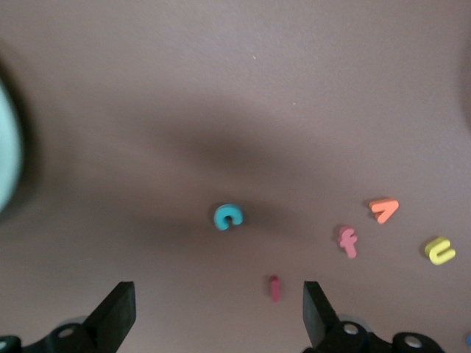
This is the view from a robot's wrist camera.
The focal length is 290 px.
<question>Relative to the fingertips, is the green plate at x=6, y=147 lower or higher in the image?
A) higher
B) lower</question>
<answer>A)</answer>
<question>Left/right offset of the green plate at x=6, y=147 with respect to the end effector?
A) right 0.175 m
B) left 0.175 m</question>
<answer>B)</answer>
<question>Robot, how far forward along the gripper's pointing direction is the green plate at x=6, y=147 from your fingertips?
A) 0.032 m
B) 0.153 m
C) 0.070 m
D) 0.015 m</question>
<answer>C)</answer>
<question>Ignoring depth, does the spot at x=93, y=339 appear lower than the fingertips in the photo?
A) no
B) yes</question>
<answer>B)</answer>
